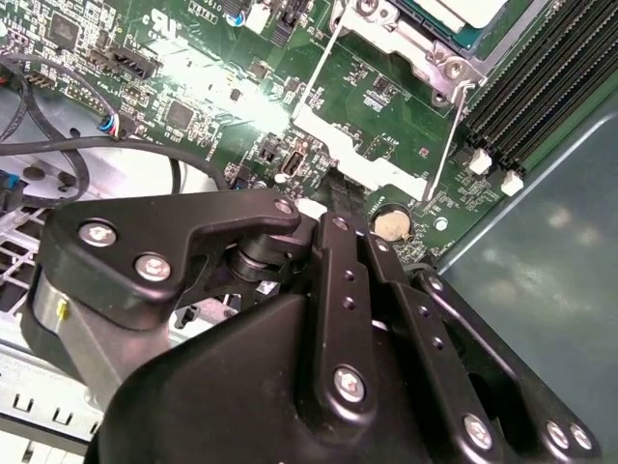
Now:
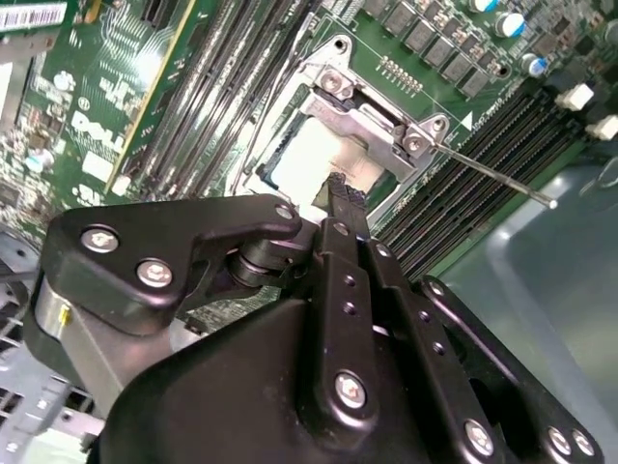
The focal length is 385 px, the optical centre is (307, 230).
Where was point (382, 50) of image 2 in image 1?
out of view
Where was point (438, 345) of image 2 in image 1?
on the gripper
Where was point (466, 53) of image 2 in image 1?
out of view
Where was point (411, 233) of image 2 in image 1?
[568, 45]
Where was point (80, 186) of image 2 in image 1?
[153, 10]
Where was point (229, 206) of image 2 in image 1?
on the gripper
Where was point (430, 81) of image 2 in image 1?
out of view
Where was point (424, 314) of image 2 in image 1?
on the gripper
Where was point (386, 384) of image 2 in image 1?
on the gripper
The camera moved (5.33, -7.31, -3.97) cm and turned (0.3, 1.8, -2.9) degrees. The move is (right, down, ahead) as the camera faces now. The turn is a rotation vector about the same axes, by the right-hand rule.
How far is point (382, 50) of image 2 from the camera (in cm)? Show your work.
Same point in image 1: out of view, so can't triangulate
Depth by eye ≈ 15.8 cm
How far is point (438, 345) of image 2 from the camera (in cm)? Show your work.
Same point in image 1: it moves with the camera, so can't triangulate
Depth by eye ≈ 8.4 cm
